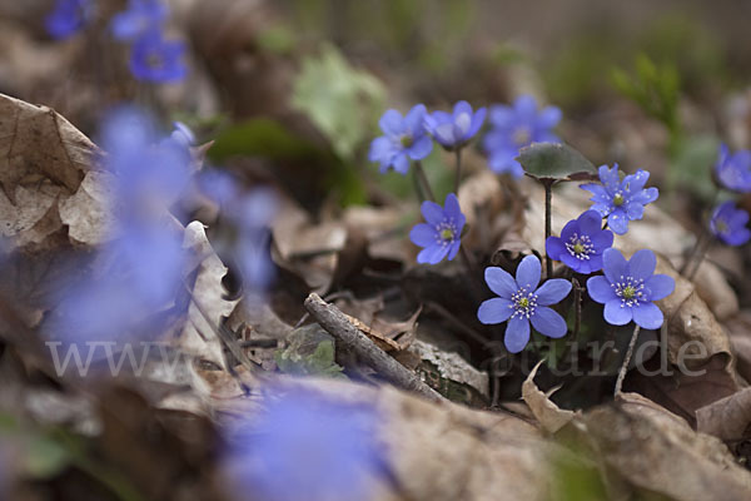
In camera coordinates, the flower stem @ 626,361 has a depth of 11.4 inches.
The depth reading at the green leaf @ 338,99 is 17.6 inches.
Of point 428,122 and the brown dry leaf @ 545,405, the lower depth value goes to the brown dry leaf @ 545,405.
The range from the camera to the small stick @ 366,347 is 11.0 inches.
